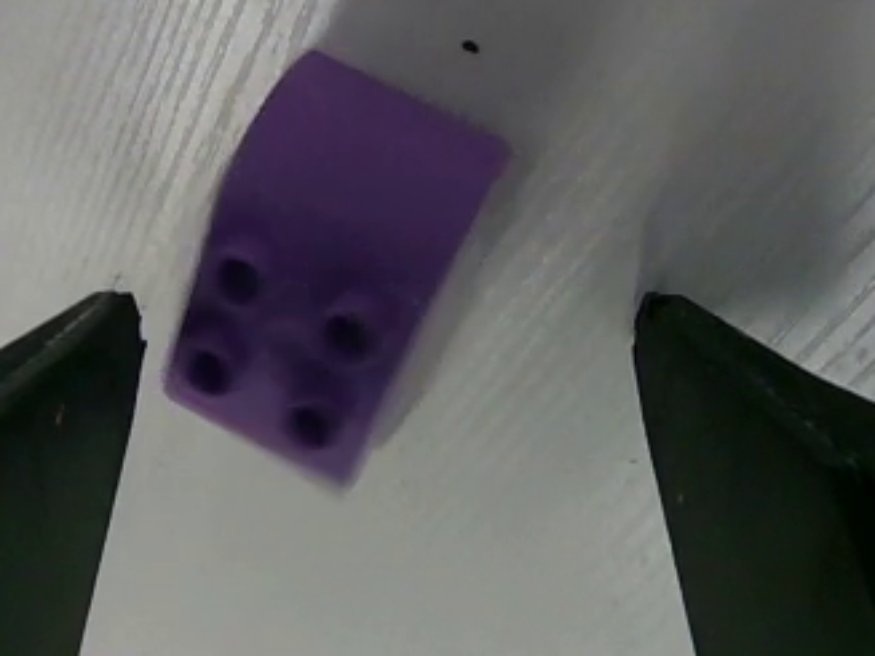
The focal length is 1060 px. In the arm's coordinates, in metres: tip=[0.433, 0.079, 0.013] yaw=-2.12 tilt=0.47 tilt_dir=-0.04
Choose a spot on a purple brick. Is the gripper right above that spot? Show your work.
Purple brick: at (354, 188)
Going straight down, the gripper lands at: (384, 320)
Error right in the picture ≈ -0.002 m
Error up in the picture ≈ 0.023 m
Picture right, in the arm's axes = (cos(yaw), sin(yaw)) = (cos(-2.12), sin(-2.12)) = (-0.522, -0.853)
Picture up, in the arm's axes = (-sin(yaw), cos(yaw)) = (0.853, -0.522)
Move = error right * picture right + error up * picture up = -0.002 * (-0.522, -0.853) + 0.023 * (0.853, -0.522) = (0.021, -0.010) m
Goal = tip + move = (0.433, 0.079) + (0.021, -0.010) = (0.454, 0.069) m
Length of the move = sqrt(0.021^2 + (-0.010)^2) = 0.023 m
Lined up (within 0.02 m)? 0.023 >= 0.02, so no
